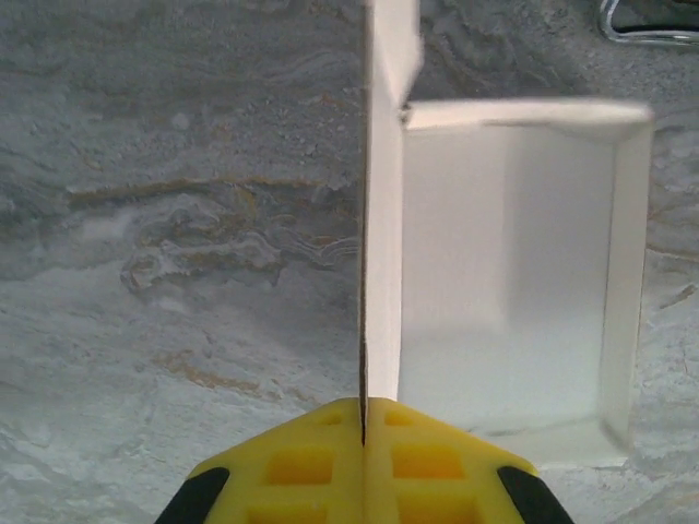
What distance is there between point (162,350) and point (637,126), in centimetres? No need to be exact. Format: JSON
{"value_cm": 33}
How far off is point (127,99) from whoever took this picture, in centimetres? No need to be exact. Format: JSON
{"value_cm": 26}
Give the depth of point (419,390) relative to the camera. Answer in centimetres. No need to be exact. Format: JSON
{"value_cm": 27}
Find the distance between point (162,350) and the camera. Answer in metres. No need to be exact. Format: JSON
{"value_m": 0.28}
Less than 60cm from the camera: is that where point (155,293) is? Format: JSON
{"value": true}
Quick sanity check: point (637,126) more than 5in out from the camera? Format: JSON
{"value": true}
